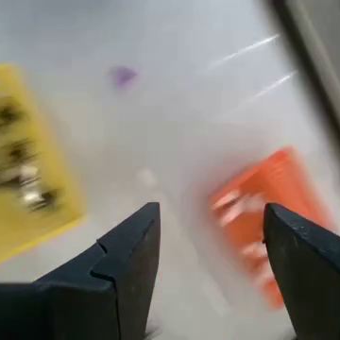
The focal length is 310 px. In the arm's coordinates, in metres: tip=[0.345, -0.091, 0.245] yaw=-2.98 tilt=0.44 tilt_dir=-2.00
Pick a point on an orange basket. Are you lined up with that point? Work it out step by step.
Orange basket: at (291, 186)
Going straight down, the gripper lands at: (144, 185)
Offset right in the picture ≈ 0.178 m
Offset up in the picture ≈ -0.002 m
Picture right, in the arm's axes = (cos(yaw), sin(yaw)) = (cos(-2.98), sin(-2.98)) = (-0.987, -0.161)
Picture up, in the arm's axes = (-sin(yaw), cos(yaw)) = (0.161, -0.987)
Move = offset right * picture right + offset up * picture up = 0.178 * (-0.987, -0.161) + (-0.002) * (0.161, -0.987) = (-0.176, -0.027) m
New position = tip + move = (0.345, -0.091) + (-0.176, -0.027) = (0.169, -0.118) m
Distance to move = sqrt((-0.176)^2 + (-0.027)^2) = 0.178 m
Lined up (within 0.02 m)? 0.178 >= 0.02, so no
